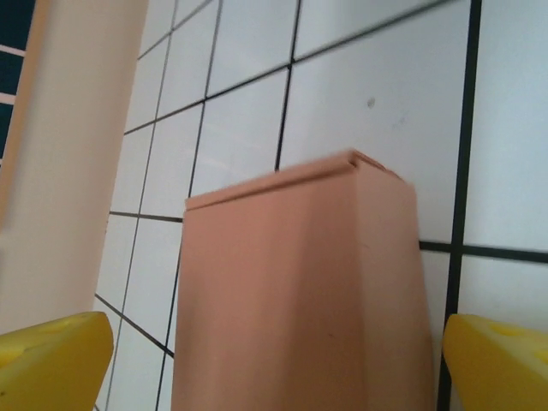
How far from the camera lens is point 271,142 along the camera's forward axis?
20.3 cm

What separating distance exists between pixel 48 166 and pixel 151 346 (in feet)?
0.872

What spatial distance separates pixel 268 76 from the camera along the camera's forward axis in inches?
8.56

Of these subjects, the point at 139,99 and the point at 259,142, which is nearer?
the point at 259,142

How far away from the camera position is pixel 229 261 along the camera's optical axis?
14.3 centimetres

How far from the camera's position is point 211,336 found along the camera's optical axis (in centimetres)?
14.5

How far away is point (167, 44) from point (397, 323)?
0.365m

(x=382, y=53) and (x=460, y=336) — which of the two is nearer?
(x=460, y=336)

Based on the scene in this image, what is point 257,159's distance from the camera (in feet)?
0.693

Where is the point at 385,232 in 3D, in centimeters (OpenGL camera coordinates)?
(3.8, -0.8, -11.3)

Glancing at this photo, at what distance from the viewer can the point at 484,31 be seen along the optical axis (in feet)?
0.402

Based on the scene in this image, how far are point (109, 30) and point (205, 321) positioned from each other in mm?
440

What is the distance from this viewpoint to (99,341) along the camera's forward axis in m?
0.089

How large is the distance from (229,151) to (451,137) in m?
0.147

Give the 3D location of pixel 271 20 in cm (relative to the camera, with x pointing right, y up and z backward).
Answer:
(0.0, 12.4, -22.4)

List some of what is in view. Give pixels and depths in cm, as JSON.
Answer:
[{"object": "closed-up paper box", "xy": [300, 292], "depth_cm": 11.4}]

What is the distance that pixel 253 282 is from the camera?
0.429ft

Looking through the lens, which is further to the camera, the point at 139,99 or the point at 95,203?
the point at 95,203
